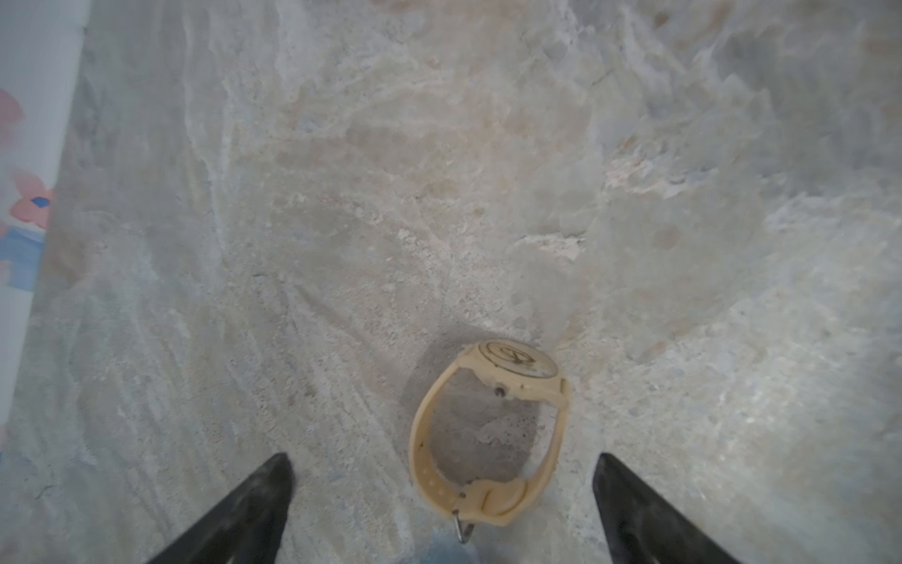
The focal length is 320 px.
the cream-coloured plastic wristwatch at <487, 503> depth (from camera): 12.4 centimetres
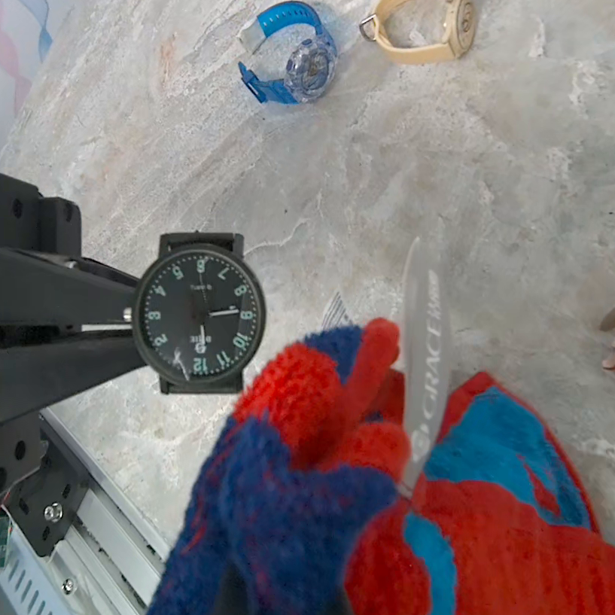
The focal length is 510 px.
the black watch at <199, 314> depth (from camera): 15.0 centimetres
